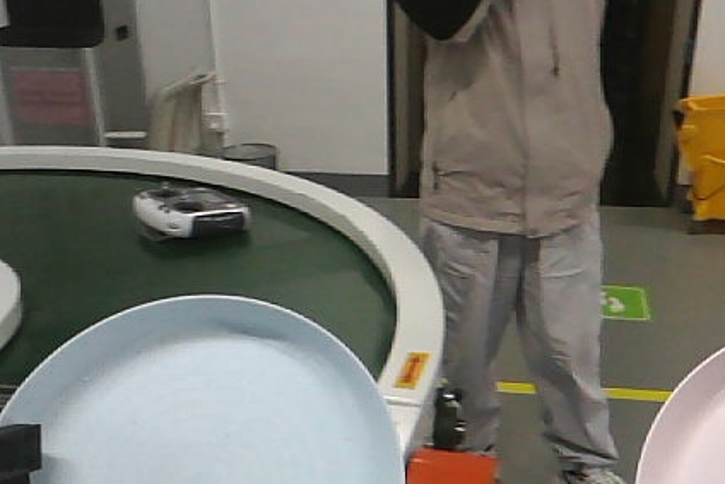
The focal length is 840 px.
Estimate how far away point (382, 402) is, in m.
0.40
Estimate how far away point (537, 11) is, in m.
1.51
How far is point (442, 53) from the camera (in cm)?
156.2
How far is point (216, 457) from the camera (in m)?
0.39
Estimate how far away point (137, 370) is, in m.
0.41
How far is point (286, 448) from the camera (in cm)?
40.0
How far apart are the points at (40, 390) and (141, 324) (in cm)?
5.3
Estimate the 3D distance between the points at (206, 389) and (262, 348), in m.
0.03
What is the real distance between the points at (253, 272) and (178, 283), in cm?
11.5
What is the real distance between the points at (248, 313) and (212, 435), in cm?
6.1
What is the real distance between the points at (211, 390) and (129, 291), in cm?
94.4
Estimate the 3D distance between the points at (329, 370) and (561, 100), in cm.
124.4
